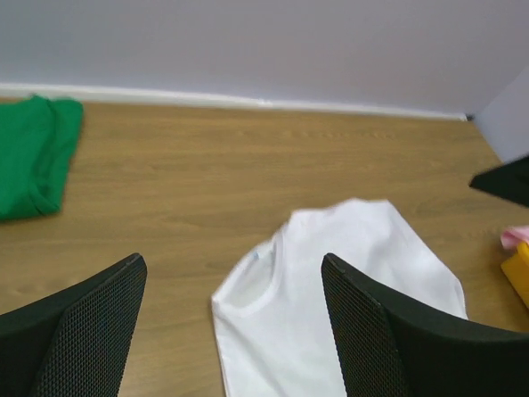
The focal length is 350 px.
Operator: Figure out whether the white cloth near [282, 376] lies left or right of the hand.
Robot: right
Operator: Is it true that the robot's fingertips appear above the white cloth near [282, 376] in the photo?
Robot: yes
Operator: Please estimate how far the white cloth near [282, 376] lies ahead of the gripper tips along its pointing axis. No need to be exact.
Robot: about 0.03 metres
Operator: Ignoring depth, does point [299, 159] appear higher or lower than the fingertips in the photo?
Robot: higher
